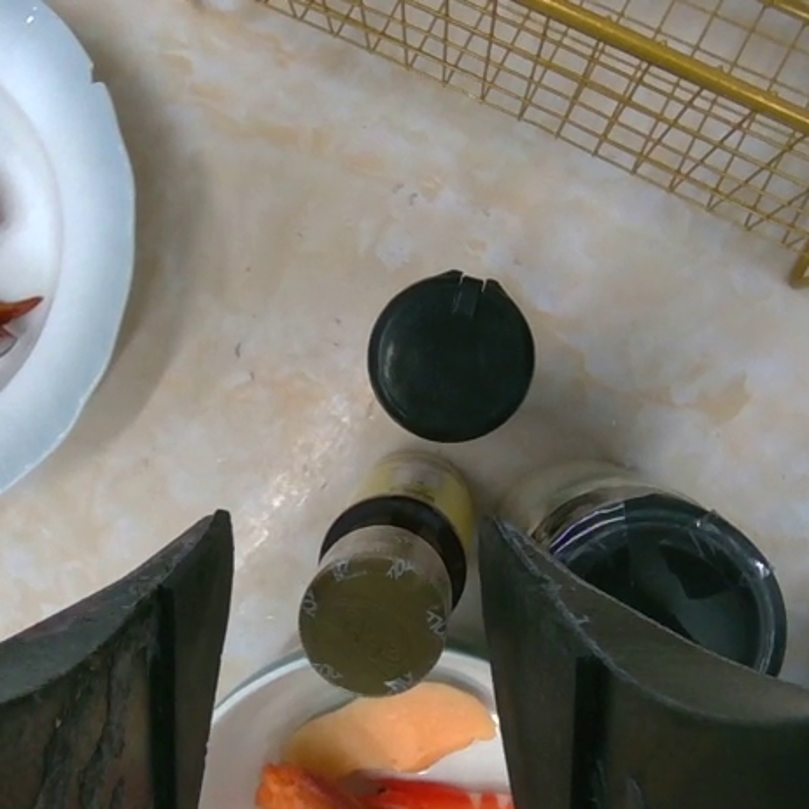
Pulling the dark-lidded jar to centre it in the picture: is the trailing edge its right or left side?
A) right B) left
A) right
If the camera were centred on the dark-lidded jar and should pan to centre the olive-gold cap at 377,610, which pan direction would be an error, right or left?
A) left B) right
B) right
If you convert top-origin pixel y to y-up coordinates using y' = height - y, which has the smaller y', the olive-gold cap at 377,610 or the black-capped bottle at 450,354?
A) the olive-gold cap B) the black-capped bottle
A) the olive-gold cap
